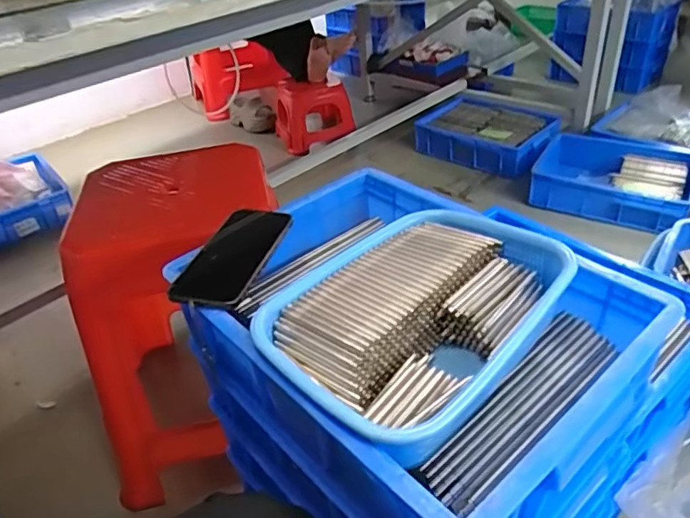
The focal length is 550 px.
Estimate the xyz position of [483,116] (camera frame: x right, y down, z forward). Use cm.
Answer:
(48.5, -49.7, 190.7)

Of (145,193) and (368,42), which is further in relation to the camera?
(368,42)

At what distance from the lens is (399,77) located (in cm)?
223.9

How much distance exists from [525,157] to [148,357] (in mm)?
1186

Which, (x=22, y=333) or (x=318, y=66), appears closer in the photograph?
(x=22, y=333)

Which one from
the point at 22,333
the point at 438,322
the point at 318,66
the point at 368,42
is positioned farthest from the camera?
the point at 368,42

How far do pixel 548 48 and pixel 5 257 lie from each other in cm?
217.1

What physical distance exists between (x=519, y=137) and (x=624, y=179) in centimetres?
35.3

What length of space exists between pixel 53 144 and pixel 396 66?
1.367 meters

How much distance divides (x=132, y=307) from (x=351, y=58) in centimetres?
208.4

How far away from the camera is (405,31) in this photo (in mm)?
2281

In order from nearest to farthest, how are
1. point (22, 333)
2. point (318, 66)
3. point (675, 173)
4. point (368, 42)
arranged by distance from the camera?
point (22, 333) → point (675, 173) → point (318, 66) → point (368, 42)

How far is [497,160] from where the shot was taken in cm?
171.2

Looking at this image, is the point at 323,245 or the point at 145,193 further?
the point at 145,193

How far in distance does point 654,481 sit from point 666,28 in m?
1.949

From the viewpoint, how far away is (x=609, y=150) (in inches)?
64.21

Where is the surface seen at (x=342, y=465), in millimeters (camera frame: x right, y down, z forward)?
(-2, 186, 491)

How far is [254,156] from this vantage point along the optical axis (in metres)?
0.892

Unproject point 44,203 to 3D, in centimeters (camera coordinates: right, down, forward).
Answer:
(-85.7, -15.8, 155.5)

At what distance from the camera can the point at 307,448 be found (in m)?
0.506

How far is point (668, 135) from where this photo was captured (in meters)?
1.618

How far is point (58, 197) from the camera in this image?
157.2 cm

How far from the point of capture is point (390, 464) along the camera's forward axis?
0.365 metres
